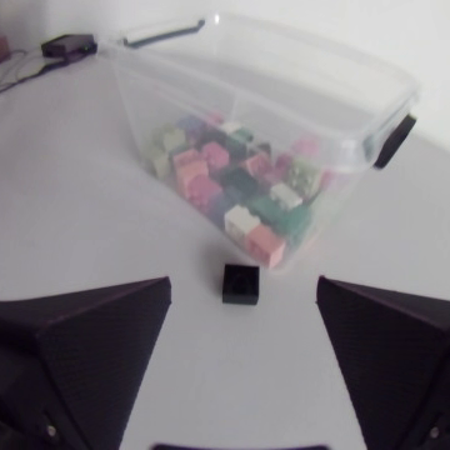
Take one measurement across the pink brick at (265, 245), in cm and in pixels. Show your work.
True size ≈ 3.9 cm
Edge pixels: (249, 232), (281, 259)
Apparent size = √((281 - 249)² + (259 - 232)²) = 42 px
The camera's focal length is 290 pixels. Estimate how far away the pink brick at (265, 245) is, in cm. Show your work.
Depth = focal length × true size / apparent size = 290 × 3.9 / 42 = 26.9 cm
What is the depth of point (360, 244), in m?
0.310
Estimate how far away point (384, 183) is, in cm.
38.7
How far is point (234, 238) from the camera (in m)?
0.292
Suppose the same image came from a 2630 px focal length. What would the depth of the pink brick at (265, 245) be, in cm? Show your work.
Depth = focal length × true size / apparent size = 2630 × 3.9 / 42 = 244.2 cm
